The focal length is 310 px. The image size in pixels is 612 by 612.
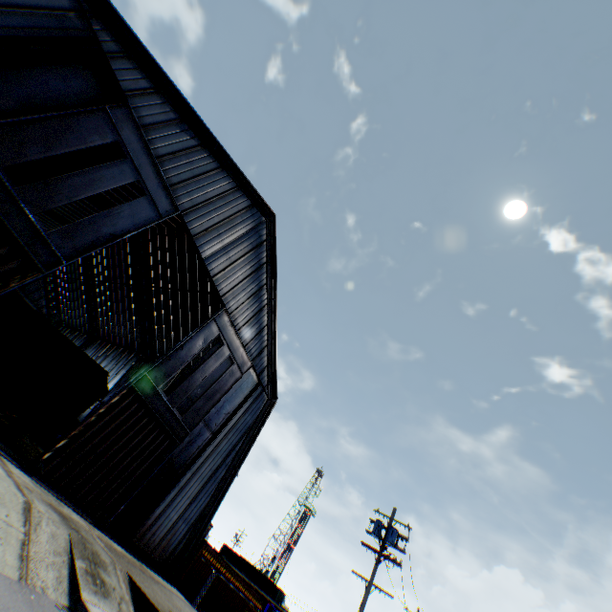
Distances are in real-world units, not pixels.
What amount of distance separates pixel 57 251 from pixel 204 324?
23.5 ft

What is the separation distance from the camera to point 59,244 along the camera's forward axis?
1124cm

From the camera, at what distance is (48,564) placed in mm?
7289

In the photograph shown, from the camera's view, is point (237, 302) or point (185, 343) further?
point (237, 302)

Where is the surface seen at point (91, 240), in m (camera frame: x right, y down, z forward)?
(-8.45, -2.58, 12.05)

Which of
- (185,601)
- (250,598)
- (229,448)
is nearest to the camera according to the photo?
(185,601)

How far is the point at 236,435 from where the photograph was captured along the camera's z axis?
64.8ft

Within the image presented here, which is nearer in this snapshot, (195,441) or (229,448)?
(195,441)

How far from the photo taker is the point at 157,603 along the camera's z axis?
9.69m

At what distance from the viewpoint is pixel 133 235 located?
31297 mm

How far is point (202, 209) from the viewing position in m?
16.2

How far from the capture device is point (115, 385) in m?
29.8

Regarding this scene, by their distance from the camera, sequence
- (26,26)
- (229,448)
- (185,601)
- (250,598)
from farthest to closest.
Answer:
(250,598) → (229,448) → (185,601) → (26,26)

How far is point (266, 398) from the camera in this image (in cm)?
2181

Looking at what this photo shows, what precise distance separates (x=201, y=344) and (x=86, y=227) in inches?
299

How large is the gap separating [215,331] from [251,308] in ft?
10.2

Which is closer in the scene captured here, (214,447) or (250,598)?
(214,447)

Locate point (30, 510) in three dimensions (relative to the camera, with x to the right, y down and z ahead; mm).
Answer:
(-7110, 5262, 7887)

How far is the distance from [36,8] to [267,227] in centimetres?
1274

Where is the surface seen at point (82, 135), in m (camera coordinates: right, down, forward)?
(-8.40, -6.42, 11.51)

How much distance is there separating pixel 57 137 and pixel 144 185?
321 centimetres

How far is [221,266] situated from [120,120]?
782 centimetres

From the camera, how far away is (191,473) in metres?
17.2
